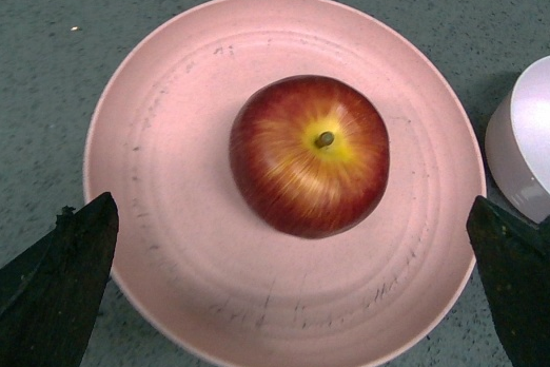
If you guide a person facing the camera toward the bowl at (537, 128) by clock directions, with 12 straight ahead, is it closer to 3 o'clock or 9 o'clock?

9 o'clock

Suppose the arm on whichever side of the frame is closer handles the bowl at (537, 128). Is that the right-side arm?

yes

